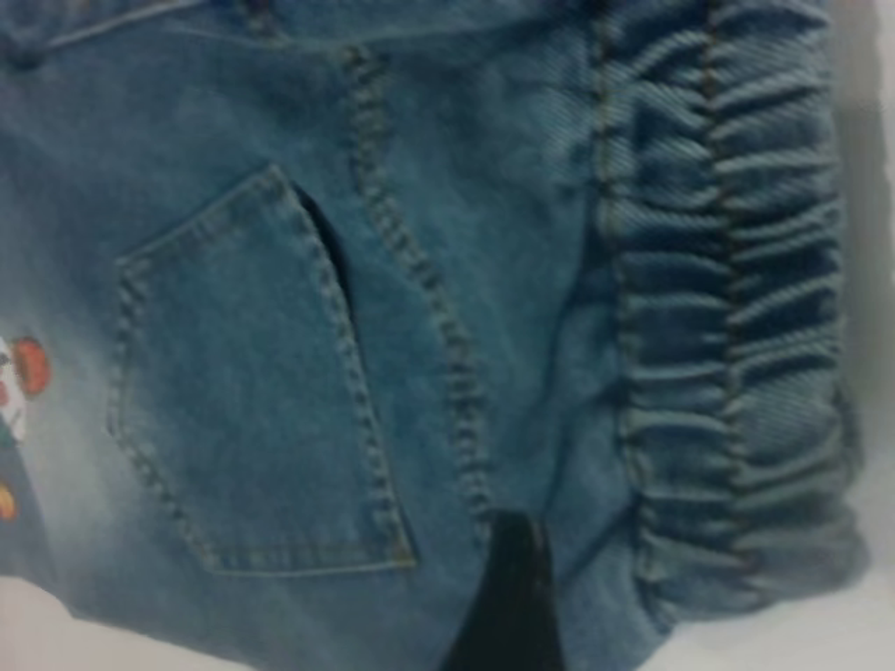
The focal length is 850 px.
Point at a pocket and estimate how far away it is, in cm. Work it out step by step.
Location: (244, 415)
Edges: (191, 219), (282, 572)
Apparent size = √((282 - 191)² + (572 - 219)²) = 365 px
Actual size ≈ 11.4 cm
Distance from the camera = focal length × actual size / apparent size = 850 × 11.4 / 365 = 26.5 cm
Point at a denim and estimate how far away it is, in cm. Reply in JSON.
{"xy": [371, 276], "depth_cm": 21.2}
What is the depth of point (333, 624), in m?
0.260
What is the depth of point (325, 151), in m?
0.209
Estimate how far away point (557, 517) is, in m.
0.178
